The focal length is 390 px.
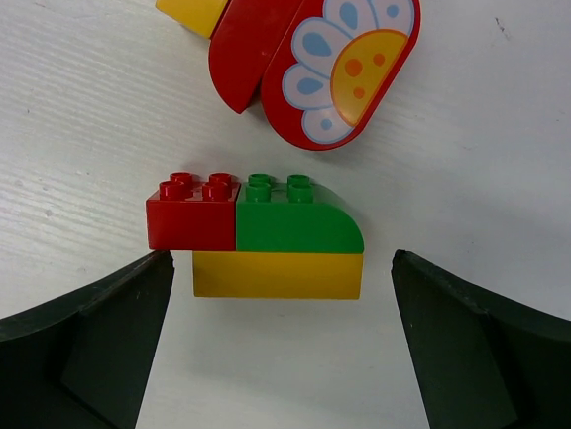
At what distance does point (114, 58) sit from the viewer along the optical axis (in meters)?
0.148

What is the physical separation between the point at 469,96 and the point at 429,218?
0.176 feet

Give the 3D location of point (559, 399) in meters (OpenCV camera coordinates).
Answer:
(0.042, 0.028, 0.060)

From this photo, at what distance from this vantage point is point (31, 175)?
0.162 meters

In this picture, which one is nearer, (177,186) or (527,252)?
(177,186)

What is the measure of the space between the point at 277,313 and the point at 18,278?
120 mm

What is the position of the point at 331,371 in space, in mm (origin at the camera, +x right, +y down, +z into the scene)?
(23, 79, 199)

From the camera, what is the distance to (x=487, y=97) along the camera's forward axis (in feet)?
0.520

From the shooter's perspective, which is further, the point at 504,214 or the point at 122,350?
the point at 504,214

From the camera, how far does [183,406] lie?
202mm

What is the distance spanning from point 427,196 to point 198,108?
104 millimetres

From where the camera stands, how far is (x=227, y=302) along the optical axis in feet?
0.604

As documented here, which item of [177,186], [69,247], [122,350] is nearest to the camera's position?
[122,350]

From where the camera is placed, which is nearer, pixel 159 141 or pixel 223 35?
pixel 223 35

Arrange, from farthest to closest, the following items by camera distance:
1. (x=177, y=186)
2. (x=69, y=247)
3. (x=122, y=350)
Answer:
(x=69, y=247) > (x=177, y=186) > (x=122, y=350)

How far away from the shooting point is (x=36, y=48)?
0.479 ft

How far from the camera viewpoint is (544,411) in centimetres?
6.4

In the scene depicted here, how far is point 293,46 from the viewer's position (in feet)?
0.395

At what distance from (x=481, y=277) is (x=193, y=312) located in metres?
0.136

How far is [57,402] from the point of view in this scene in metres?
0.076

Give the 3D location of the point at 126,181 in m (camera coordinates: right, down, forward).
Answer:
(-0.067, -0.014, 0.164)

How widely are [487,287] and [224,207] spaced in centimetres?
13.2

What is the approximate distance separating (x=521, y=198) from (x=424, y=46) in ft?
0.263
